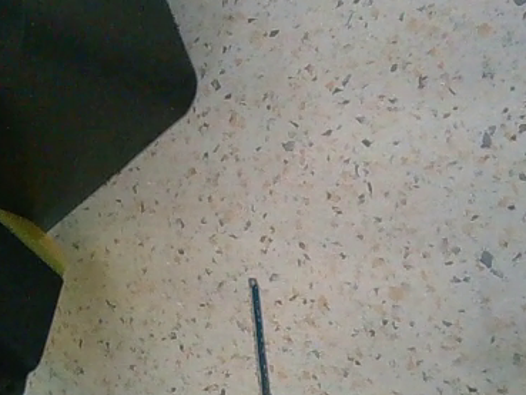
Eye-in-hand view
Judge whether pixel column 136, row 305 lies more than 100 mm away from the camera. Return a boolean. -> true
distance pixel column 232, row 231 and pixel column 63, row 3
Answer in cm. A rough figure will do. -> 9 cm
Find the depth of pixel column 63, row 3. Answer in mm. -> 158 mm
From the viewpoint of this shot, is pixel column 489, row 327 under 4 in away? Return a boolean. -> false
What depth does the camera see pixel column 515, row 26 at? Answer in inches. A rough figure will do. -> 6 in
